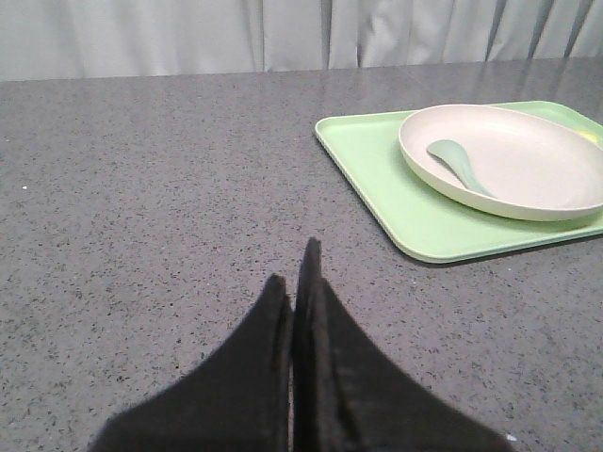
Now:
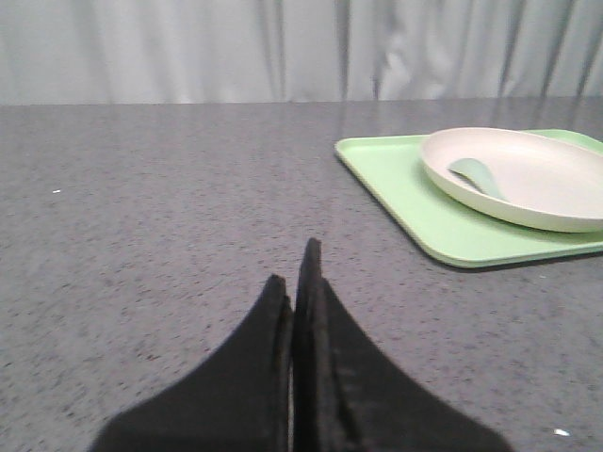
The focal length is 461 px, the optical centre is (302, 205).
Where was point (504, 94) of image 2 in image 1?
[491, 58]
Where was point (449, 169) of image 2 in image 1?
[427, 151]
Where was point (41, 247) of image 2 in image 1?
[12, 253]
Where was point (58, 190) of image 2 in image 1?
[27, 186]
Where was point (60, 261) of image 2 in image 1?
[32, 268]
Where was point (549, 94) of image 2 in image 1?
[536, 56]
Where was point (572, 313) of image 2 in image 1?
[535, 310]
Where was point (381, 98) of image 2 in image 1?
[364, 65]
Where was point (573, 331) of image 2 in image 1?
[534, 331]
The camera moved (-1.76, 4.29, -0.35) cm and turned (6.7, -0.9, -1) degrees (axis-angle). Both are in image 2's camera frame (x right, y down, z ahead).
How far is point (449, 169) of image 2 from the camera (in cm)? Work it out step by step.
Match in image 1: (427, 151)
Lens distortion: small
Corrected for the turn = (427, 151) rotated by (-6.7, 0.9, 1) degrees = (434, 207)
Parallax in y = 207 − 169 = 38 px
Pixels from centre = 207 − 205 = 2 px
Depth = (focal length × move down − pixels from centre × move ahead) / parallax = (461 × 4.29 − 2 × (-0.35)) / 38 = (1977.69 − (-0.7)) / 38 = 1978.39 / 38 = 52.1 cm
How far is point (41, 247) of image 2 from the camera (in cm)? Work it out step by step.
Match in image 1: (12, 253)
Lens distortion: small
Corrected for the turn = (12, 253) rotated by (-6.7, 0.9, 1) degrees = (15, 303)
Parallax in y = 303 − 247 = 56 px
Pixels from centre = 303 − 205 = 98 px
Depth = (focal length × move down − pixels from centre × move ahead) / parallax = (461 × 4.29 − 98 × (-0.35)) / 56 = (1977.69 − (-34.3)) / 56 = 2011.99 / 56 = 35.9 cm
